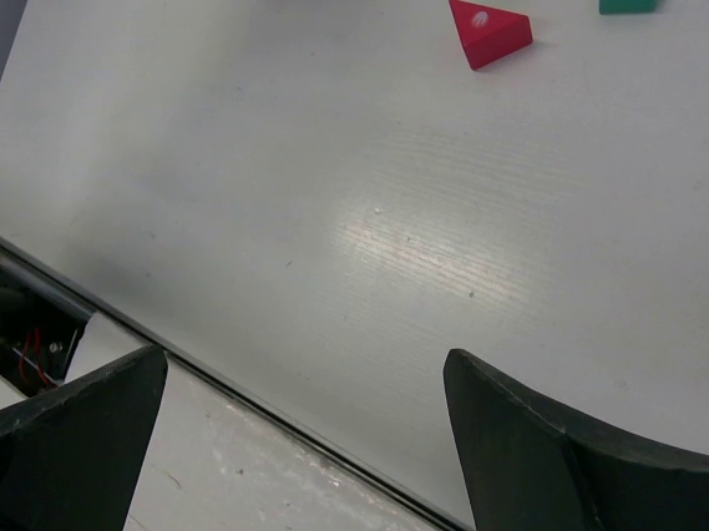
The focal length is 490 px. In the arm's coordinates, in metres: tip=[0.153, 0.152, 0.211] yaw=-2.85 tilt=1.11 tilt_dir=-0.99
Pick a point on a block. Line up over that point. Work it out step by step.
Block: pixel (491, 31)
Spot straight below the gripper: (466, 367)
Gap right in the picture ≈ 0.034 m
Gap up in the picture ≈ 0.210 m
Picture right, in the arm's axes = (cos(yaw), sin(yaw)) = (cos(-2.85), sin(-2.85)) = (-0.958, -0.287)
Picture up, in the arm's axes = (-sin(yaw), cos(yaw)) = (0.287, -0.958)
Move = gap right * picture right + gap up * picture up = 0.034 * (-0.958, -0.287) + 0.210 * (0.287, -0.958) = (0.028, -0.211) m
Goal = tip + move = (0.153, 0.152) + (0.028, -0.211) = (0.181, -0.059) m
Length of the move = sqrt(0.028^2 + (-0.211)^2) = 0.213 m
Lined up already (within 0.02 m)? 0.213 >= 0.02, so no
